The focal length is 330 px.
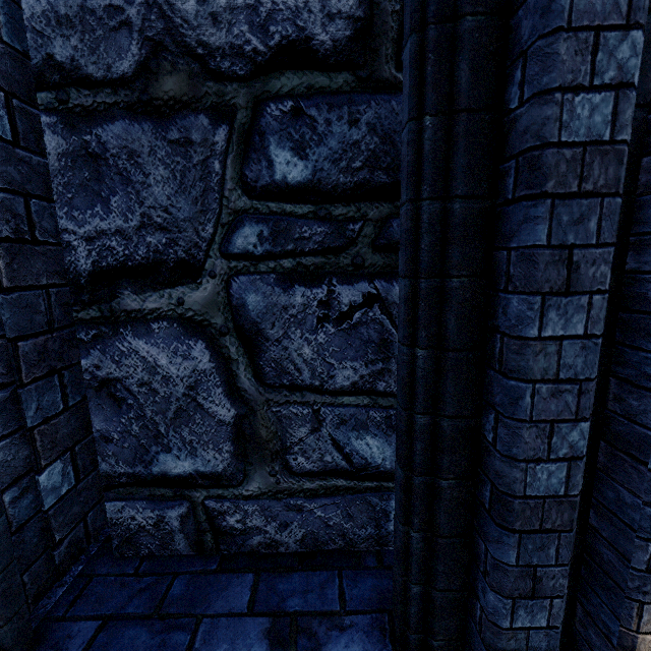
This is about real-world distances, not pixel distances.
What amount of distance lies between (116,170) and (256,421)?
1160 millimetres

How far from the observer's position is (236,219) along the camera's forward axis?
1.29 metres

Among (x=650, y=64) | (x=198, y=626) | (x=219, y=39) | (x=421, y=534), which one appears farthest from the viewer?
(x=198, y=626)

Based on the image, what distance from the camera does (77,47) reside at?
3.86 feet

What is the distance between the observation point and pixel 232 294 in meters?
1.35

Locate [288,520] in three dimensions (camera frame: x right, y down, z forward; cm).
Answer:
(-18, 93, 155)

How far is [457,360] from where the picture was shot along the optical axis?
0.90 metres

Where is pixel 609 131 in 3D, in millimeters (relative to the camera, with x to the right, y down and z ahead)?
(587, -400, 672)

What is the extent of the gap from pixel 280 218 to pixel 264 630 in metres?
1.59

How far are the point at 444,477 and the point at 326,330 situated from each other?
0.69 meters

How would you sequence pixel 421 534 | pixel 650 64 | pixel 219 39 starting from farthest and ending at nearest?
pixel 219 39
pixel 421 534
pixel 650 64

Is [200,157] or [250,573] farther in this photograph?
[250,573]

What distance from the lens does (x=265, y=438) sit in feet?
4.82

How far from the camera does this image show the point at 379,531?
156cm

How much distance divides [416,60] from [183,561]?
212 centimetres

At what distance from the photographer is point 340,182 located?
1.27 m

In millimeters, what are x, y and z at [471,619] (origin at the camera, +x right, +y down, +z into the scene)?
(464, 936, 1034)

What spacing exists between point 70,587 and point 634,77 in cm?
252

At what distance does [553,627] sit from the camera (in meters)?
0.91

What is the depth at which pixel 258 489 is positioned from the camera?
1517mm

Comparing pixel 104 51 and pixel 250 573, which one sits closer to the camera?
pixel 104 51

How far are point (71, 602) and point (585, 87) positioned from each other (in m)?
2.39

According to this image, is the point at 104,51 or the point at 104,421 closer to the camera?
the point at 104,51
